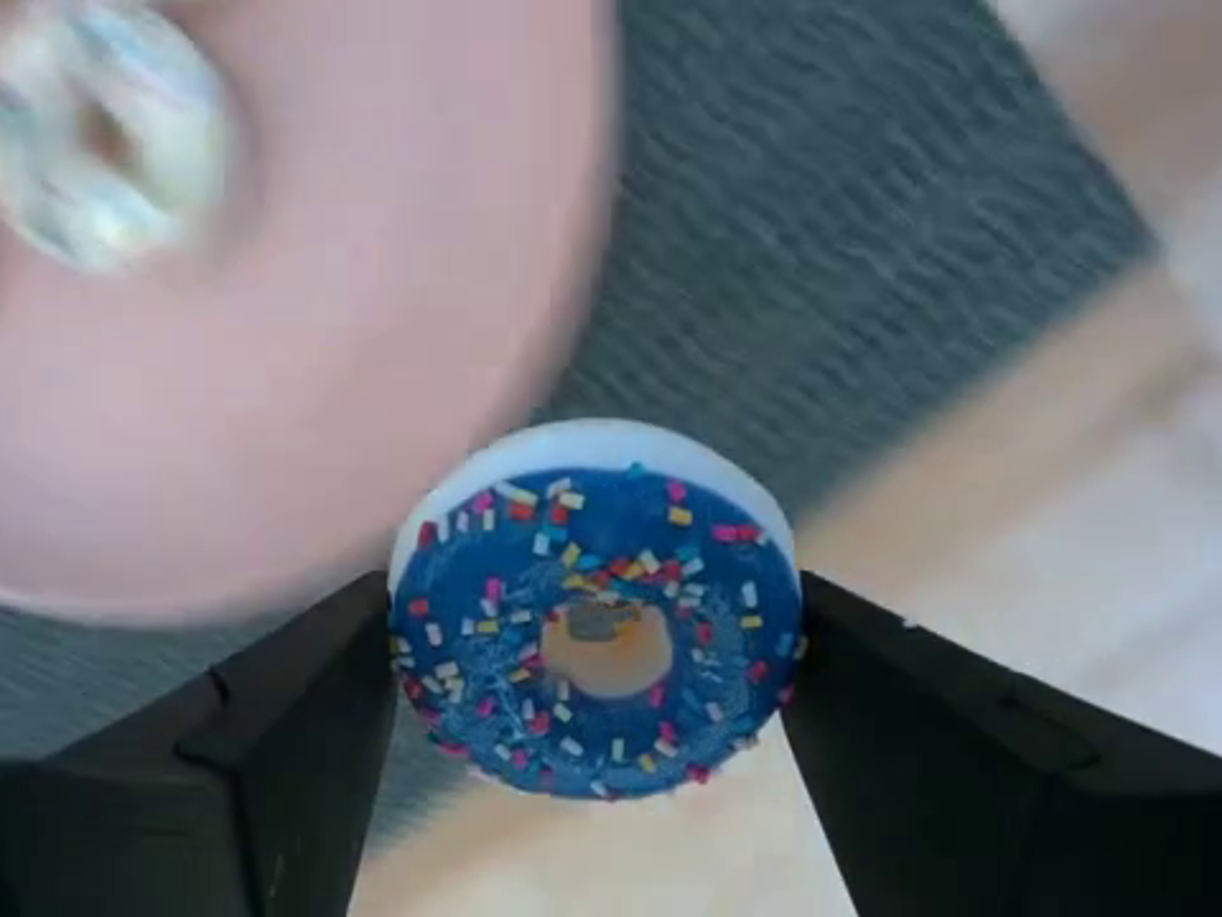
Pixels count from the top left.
To reach the pink plate at pixel x=148, y=444, which way would the blue donut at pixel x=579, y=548 need to slide across the image, right or left?
(A) left
(B) right
(A) left
Is the blue donut too wide to grasp if the fingers open to 0.1 metres?
(A) No
(B) Yes
(A) No
With the pink plate at pixel x=148, y=444 as the destination, does the blue donut travel closer to the camera or farther from the camera?
(A) farther
(B) closer
(A) farther
